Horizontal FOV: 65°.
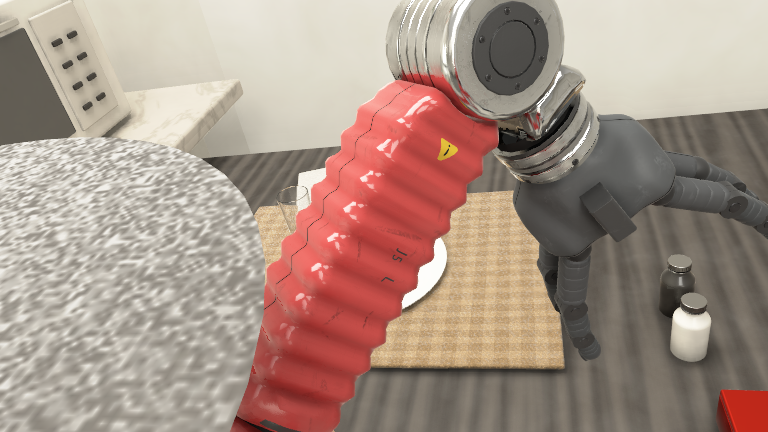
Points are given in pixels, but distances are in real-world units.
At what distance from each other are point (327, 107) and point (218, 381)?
6.196ft

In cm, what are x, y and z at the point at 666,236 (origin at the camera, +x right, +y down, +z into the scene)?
(47.3, 3.4, 100.8)

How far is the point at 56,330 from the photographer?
7.79 inches

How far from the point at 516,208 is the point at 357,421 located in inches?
20.60

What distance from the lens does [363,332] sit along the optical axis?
12.09 inches

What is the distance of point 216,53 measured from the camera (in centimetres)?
196.4

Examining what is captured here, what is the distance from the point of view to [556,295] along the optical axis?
0.419 meters

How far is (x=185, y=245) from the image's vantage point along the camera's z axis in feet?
0.747

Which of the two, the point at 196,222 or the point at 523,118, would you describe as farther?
the point at 523,118

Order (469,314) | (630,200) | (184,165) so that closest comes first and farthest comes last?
(184,165)
(630,200)
(469,314)

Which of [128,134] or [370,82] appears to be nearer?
[128,134]

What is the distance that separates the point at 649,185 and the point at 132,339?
0.287m

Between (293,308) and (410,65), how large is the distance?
13.7 cm

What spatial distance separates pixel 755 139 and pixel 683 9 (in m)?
0.605

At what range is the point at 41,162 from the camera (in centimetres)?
33.0

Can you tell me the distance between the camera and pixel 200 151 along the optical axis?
68.65 inches

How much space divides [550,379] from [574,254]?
48.9 centimetres

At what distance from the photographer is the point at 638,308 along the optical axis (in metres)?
0.884

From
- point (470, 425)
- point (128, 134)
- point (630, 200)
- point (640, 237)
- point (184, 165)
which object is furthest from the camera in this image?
point (128, 134)

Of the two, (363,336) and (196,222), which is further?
(363,336)

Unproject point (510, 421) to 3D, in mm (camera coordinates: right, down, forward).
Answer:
(161, 261, 763)

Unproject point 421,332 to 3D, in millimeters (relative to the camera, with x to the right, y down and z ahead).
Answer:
(57, 176, 908)

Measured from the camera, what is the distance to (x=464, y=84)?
282 mm
